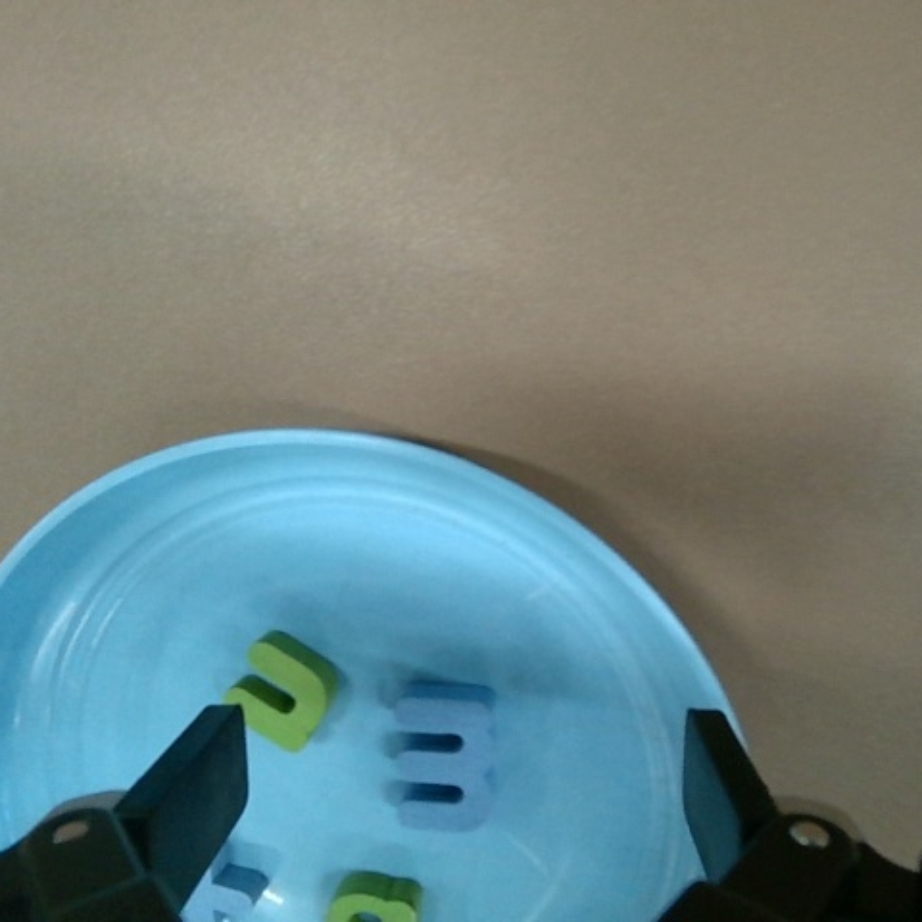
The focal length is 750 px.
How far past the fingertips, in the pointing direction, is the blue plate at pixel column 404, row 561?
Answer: About 21 mm.
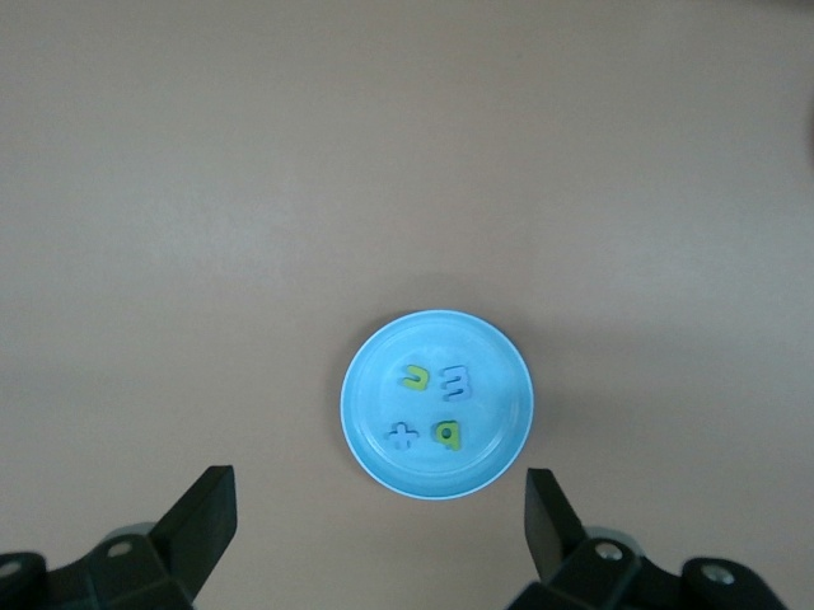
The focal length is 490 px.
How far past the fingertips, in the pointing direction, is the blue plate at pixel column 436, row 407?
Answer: About 360 mm.
